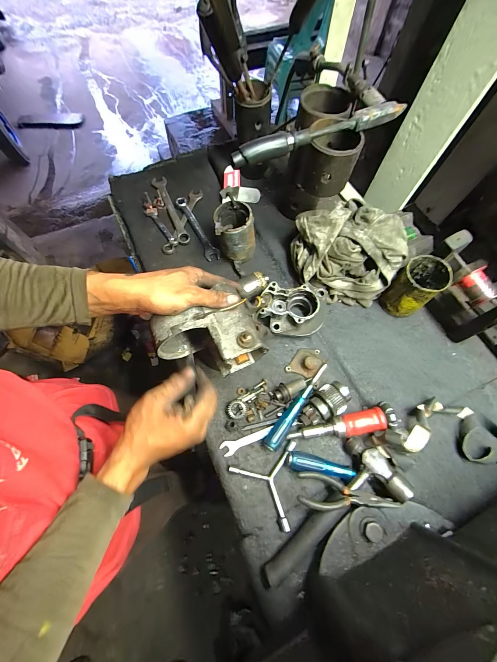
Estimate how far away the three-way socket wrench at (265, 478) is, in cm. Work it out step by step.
Opposite edges: (290, 441), (289, 532)
Real size across the line of sight ≈ 14.6 cm
Apparent size = sqrt((290 - 289)^2 + (532 - 441)^2) = 91 px
Focal length ≈ 260 px
Distance from the camera = focal length * real size / apparent size = 260 * 14.6 / 91 = 41.7 cm
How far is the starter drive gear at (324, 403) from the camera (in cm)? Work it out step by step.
Opposite edges: (298, 420), (350, 392)
Real size across the line of sight ≈ 10.3 cm
Apparent size = sqrt((350 - 298)^2 + (420 - 392)^2) = 59 px
Distance from the camera = focal length * real size / apparent size = 260 * 10.3 / 59 = 45.4 cm
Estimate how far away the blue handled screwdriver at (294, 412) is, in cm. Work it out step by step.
Opposite edges: (327, 365), (267, 449)
Real size across the line of sight ≈ 18.2 cm
Apparent size = sqrt((327 - 267)^2 + (449 - 365)^2) = 103 px
Distance from the camera = focal length * real size / apparent size = 260 * 18.2 / 103 = 45.9 cm
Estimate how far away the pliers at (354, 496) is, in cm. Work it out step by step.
Opposite edges: (297, 474), (403, 506)
Real size across the line of sight ≈ 16.9 cm
Apparent size = sqrt((403 - 297)^2 + (506 - 474)^2) = 111 px
Distance from the camera = focal length * real size / apparent size = 260 * 16.9 / 111 = 39.6 cm
